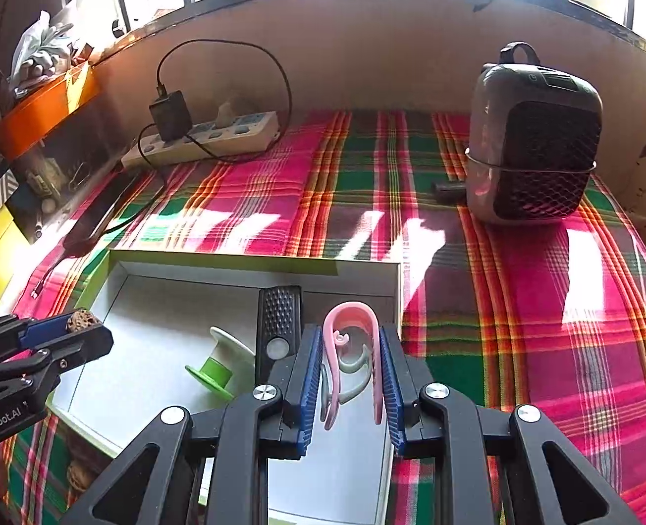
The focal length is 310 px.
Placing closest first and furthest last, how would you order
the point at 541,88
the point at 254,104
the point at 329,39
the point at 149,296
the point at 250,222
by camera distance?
the point at 541,88 → the point at 149,296 → the point at 250,222 → the point at 329,39 → the point at 254,104

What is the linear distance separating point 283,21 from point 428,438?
18.33 inches

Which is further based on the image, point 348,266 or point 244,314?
point 244,314

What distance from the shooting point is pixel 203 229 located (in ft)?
0.879

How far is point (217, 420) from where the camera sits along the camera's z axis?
0.072 m

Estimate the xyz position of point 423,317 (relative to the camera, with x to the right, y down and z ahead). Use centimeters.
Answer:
(6.4, 3.5, 18.5)

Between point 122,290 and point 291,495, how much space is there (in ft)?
0.719

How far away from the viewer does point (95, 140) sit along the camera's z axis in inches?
17.44

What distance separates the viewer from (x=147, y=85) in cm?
41.3

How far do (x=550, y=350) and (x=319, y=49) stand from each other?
1.430ft

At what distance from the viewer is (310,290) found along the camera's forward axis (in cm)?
20.2

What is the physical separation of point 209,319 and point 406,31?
0.405 metres

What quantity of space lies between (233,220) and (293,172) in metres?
0.088

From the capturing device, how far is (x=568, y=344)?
0.490 ft

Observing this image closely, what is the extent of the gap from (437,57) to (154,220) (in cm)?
41.1

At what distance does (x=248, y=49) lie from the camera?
1.182 feet

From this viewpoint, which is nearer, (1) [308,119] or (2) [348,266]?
(2) [348,266]

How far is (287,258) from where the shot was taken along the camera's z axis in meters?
0.185

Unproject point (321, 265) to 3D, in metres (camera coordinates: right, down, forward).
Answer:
(-0.001, 0.002, 0.183)

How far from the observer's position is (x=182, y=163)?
0.381 metres

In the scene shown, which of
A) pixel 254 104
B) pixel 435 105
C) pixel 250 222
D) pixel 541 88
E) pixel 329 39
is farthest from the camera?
pixel 254 104

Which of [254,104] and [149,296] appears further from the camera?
[254,104]

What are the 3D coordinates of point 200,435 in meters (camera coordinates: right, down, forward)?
(-0.032, 0.044, 0.065)
